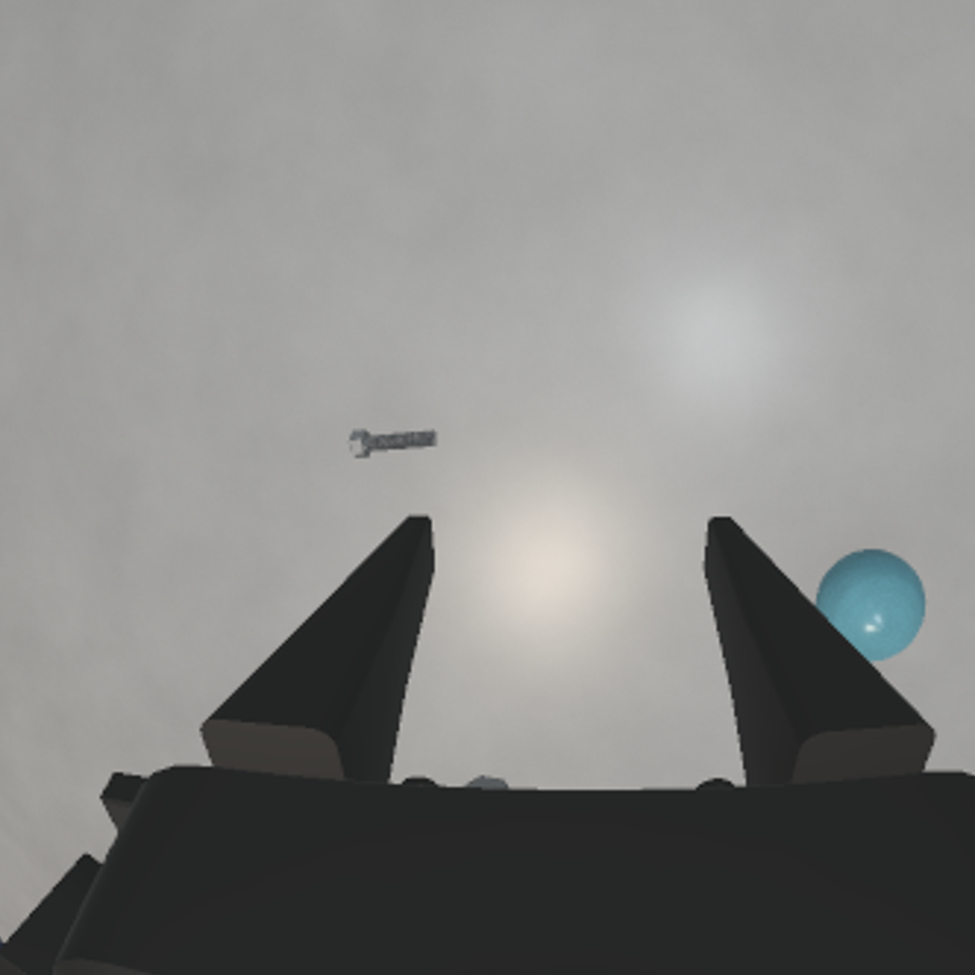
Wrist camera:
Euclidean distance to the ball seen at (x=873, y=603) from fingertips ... 13 cm
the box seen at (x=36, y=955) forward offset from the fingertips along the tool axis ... 2 cm
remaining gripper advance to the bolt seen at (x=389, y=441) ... 12 cm
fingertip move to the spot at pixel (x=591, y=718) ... right: 1 cm, down: 14 cm, forward: 10 cm
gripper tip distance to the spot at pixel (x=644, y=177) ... 15 cm
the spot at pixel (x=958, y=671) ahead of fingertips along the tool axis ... 9 cm
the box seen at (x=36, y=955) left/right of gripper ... left
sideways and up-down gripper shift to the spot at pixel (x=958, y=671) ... right: 16 cm, down: 12 cm
